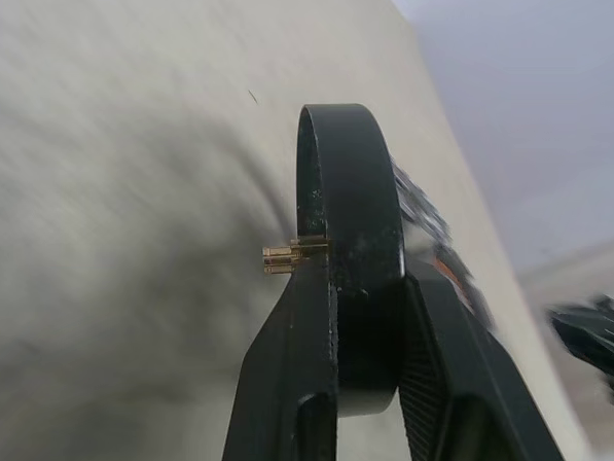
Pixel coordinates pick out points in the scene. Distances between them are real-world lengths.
<question>How much distance lies between the spot at column 314, row 26 and the spot at column 273, row 52, point to point? Roughly is fine.</question>
<answer>roughly 10 centimetres</answer>
<question>Tell me the distance between the spot at column 601, row 155 and the spot at column 355, row 220. Roughly is fine.</question>
<answer>roughly 99 centimetres</answer>
<question>At what distance from the camera does the spot at column 355, row 220 appear? Roughly is fine.</question>
<answer>roughly 8 centimetres</answer>
<question>What depth does the camera see the spot at column 314, row 26 at? Roughly is fine.</question>
<answer>roughly 31 centimetres</answer>
<question>What depth does the camera see the spot at column 601, row 155 at? Roughly is fine.</question>
<answer>roughly 84 centimetres</answer>
<question>is the spot at column 269, row 41 closer than 14 centimetres to the camera</question>
<answer>nope</answer>
<question>How distant is the spot at column 164, row 87 from the spot at column 85, row 83? Roughly is fine.</question>
<answer>roughly 3 centimetres</answer>
